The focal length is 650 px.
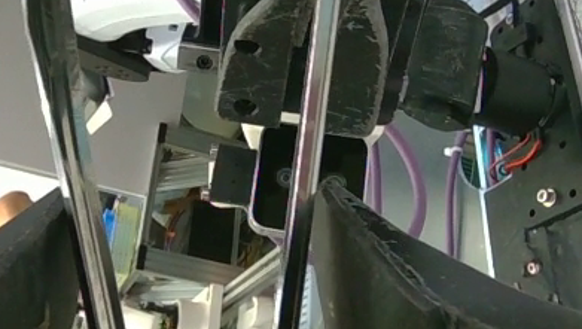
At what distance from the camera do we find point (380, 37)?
169 millimetres

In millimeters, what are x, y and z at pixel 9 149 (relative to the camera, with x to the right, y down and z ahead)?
(-1021, -51, 2226)

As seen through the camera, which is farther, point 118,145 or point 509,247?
point 118,145

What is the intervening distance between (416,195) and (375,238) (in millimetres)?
576

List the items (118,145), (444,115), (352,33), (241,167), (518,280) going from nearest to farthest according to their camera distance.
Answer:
(352,33)
(241,167)
(444,115)
(518,280)
(118,145)

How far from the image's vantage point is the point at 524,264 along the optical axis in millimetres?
526

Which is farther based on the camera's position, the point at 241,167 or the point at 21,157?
the point at 21,157

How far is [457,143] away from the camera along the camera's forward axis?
63.7cm

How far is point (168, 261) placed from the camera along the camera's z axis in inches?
88.66

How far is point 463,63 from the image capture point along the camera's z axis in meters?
0.47

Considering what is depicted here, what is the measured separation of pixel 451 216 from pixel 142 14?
1.141 feet

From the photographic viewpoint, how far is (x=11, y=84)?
228.2 centimetres

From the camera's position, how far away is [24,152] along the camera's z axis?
224.5 cm

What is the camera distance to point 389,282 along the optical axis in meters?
0.09

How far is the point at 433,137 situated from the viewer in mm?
675

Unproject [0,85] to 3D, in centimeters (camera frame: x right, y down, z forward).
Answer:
(-108.2, -29.1, 226.6)

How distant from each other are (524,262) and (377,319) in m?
0.46

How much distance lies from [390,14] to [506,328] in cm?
13.8

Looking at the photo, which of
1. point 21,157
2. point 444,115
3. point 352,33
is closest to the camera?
point 352,33

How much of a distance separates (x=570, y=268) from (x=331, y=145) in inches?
12.26

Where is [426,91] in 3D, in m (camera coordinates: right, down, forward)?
(0.093, -0.052, 0.468)

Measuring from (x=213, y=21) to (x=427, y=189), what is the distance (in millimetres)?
479

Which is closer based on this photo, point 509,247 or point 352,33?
point 352,33
